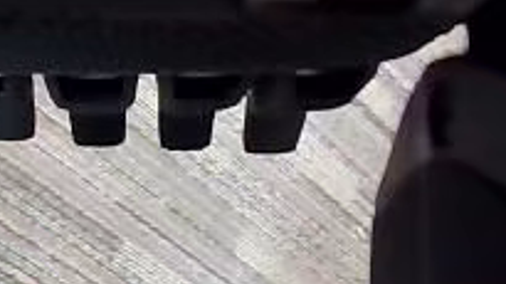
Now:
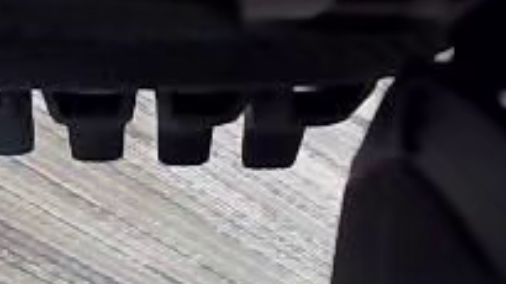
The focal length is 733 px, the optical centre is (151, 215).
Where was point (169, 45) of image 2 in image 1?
on the gripper
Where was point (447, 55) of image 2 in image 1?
on the gripper
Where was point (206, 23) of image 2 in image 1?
on the gripper
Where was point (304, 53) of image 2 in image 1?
on the gripper
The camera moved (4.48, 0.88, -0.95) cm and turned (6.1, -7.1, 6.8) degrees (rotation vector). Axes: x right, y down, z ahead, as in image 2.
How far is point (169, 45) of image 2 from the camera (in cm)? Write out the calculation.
Match in image 1: it moves with the camera, so can't triangulate
Depth by eye ≈ 6.6 cm
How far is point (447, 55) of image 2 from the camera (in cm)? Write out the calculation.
Match in image 1: it moves with the camera, so can't triangulate
Depth by eye ≈ 6.1 cm
